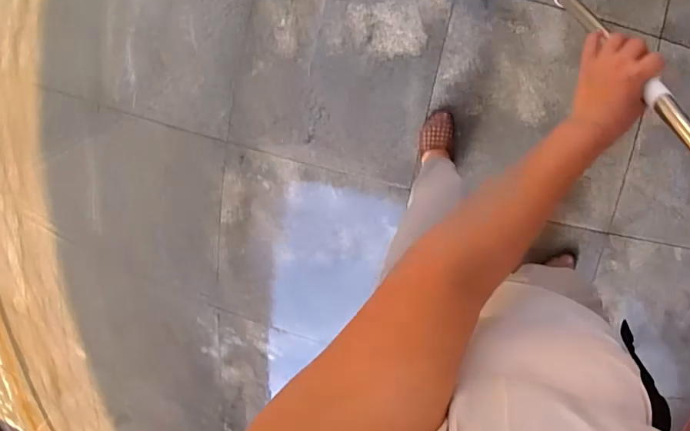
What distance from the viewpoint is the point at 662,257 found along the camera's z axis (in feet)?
3.98

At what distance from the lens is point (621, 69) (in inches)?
15.66

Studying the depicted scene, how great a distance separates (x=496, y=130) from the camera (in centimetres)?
122.1

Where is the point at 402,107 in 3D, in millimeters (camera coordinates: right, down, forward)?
(156, -298, 1276)

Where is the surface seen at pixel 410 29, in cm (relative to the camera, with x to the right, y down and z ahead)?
(16.5, -50.7, 121.4)

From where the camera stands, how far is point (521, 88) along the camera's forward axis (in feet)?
3.88

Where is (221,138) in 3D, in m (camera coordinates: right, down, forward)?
(-0.398, -0.227, 1.455)

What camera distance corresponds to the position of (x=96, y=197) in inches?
64.27

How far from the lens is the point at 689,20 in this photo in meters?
0.99

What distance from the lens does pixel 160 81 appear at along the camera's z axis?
4.750 ft

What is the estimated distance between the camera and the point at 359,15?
4.067 feet

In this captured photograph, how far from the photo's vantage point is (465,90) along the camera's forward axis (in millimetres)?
1223

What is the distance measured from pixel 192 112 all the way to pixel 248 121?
0.20 m

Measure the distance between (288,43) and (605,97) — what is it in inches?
41.91
